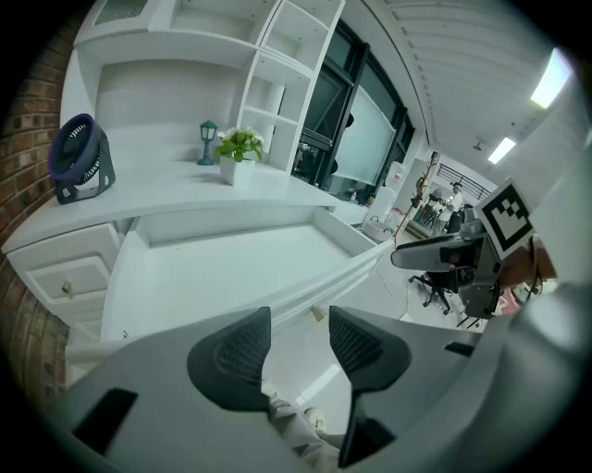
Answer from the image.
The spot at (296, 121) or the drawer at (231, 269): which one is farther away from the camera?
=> spot at (296, 121)
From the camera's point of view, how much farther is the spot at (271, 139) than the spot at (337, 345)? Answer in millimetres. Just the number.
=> 681
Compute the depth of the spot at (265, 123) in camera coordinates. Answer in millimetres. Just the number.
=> 616
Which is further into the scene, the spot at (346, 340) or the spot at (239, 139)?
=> spot at (239, 139)
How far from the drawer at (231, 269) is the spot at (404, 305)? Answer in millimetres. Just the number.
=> 1572
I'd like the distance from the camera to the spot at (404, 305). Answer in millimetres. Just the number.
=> 1112
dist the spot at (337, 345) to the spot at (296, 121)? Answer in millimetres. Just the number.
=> 779
